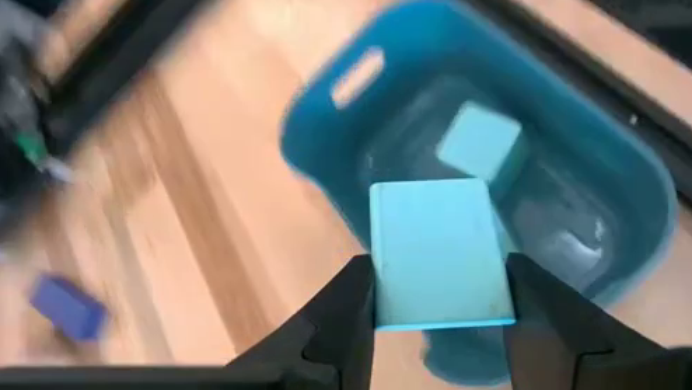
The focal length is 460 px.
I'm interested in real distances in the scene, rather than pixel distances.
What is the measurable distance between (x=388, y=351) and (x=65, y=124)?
1.260 feet

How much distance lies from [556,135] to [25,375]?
22.1 centimetres

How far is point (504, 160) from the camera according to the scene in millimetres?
218

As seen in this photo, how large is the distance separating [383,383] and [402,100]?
0.518 feet

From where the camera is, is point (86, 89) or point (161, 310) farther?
point (86, 89)

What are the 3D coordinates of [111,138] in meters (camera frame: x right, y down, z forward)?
(-0.222, -0.054, 0.444)

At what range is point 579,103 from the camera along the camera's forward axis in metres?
0.177

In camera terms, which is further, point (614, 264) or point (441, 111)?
point (441, 111)

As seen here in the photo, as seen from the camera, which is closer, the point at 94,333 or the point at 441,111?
the point at 441,111

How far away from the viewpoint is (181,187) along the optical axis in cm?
37.4

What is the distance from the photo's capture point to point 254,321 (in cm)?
29.5

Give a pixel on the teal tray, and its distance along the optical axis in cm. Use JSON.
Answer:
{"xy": [629, 184], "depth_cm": 18.1}

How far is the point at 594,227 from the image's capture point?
0.675ft

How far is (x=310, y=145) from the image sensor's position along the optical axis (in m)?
0.244

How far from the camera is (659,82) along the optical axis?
0.726ft

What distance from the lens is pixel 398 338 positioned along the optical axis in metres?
0.246

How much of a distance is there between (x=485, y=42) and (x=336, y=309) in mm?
179

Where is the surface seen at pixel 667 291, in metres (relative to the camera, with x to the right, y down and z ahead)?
(0.146, 0.044, 0.193)
